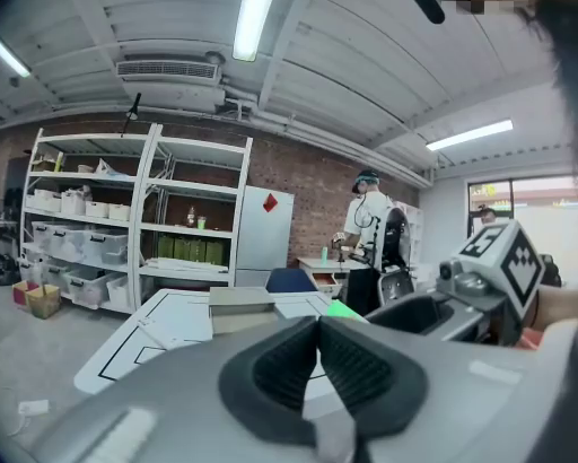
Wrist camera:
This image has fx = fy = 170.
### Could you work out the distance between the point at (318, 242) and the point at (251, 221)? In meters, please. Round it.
Close to 1.27 m.

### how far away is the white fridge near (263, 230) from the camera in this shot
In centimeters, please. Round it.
Maybe 172 cm.

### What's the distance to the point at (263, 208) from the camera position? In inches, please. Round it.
Its depth is about 67 in.

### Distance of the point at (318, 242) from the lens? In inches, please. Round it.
The camera is 102 in from the point at (318, 242).

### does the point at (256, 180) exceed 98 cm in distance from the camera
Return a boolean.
True

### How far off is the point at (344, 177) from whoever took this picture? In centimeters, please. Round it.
About 269 cm from the camera.

